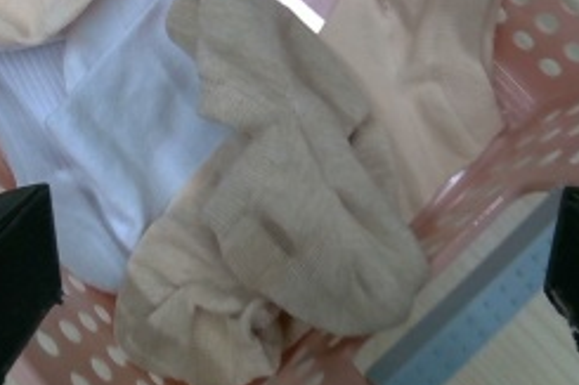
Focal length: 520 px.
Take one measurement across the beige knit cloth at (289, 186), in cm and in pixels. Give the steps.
Real size ~ 12.9 cm
Endpoints: (256, 376), (316, 39)
Size in pixels = sqrt((316 - 256)**2 + (376 - 39)**2) = 342 px
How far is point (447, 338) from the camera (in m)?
0.131
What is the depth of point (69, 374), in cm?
14.1
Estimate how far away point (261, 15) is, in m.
0.183
